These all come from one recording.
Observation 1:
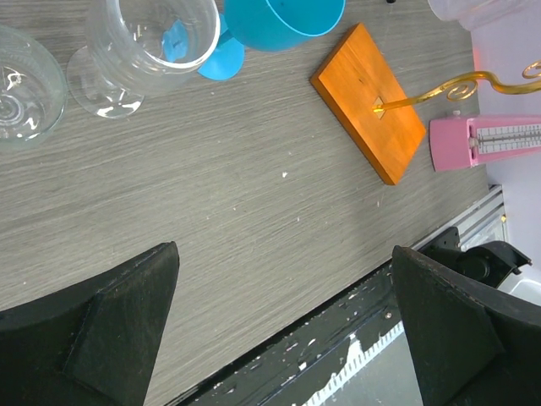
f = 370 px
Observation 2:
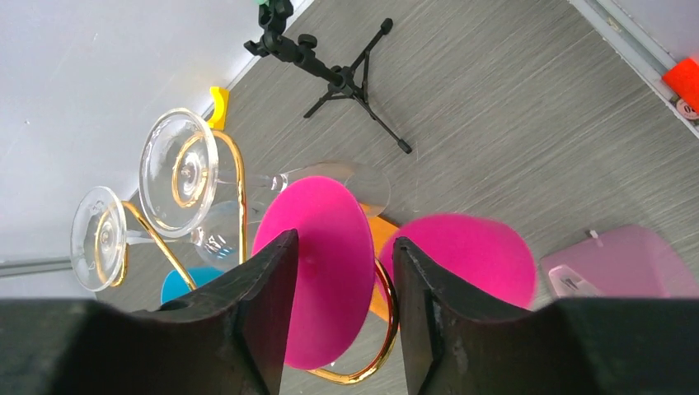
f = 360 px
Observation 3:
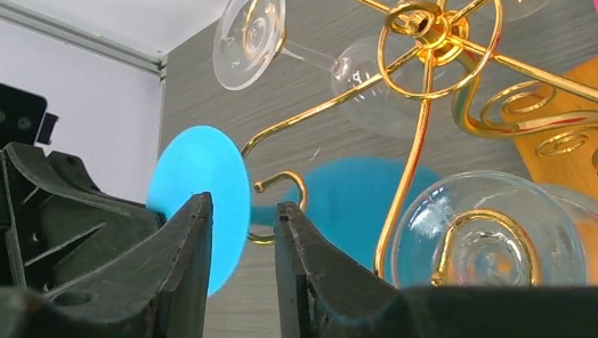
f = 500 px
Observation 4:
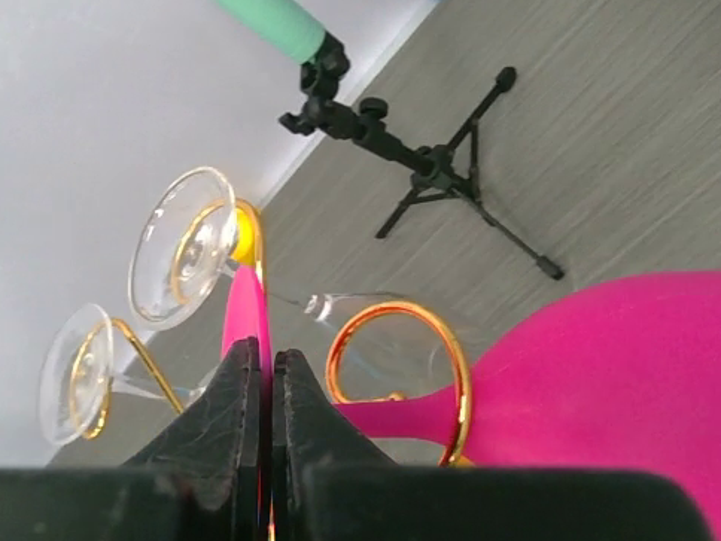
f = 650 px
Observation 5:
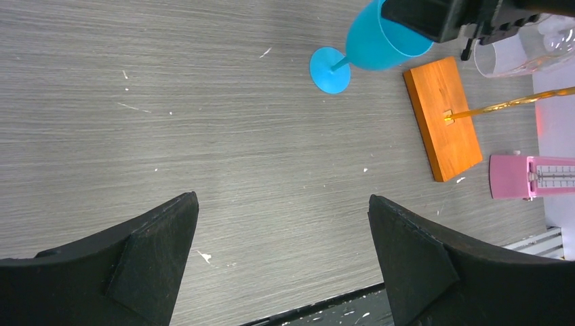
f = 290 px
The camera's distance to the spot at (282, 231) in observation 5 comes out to 421 mm.
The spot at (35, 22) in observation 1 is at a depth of 316 mm.
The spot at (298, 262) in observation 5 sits 429 mm from the camera.
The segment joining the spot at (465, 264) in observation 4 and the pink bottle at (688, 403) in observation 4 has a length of 416 mm.
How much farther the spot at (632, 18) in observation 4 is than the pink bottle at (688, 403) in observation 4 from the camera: 368 mm.
